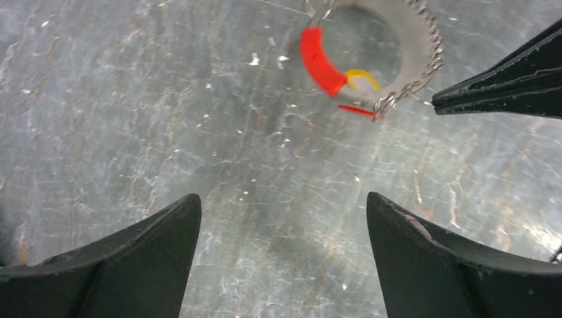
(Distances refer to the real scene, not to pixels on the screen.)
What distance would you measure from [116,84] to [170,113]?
0.051 meters

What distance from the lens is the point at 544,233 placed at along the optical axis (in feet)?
0.966

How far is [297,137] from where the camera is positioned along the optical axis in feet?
0.907

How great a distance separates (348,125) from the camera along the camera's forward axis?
0.910ft

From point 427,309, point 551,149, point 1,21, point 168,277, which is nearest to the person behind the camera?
point 427,309

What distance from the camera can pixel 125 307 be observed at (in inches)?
3.13

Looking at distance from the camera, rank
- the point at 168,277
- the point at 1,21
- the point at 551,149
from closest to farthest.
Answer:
the point at 168,277, the point at 1,21, the point at 551,149

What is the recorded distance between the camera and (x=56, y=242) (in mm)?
277

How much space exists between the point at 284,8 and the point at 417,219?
224 millimetres

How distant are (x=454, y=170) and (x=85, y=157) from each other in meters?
0.338

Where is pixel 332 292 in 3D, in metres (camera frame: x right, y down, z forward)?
(0.050, 0.130, 0.292)

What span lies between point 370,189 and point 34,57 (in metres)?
0.317

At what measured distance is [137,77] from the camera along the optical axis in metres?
0.266

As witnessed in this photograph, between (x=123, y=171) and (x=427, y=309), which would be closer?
(x=427, y=309)

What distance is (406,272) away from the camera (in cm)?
9.9

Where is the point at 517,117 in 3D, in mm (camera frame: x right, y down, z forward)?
(225, -39, 282)

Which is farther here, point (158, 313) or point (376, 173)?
point (376, 173)

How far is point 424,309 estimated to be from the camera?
8.6 cm

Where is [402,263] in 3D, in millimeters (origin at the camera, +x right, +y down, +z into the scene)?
(41, 35, 102)

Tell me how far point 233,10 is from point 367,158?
0.578 feet

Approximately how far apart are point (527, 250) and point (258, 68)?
0.317m

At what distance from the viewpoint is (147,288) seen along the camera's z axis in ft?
0.299
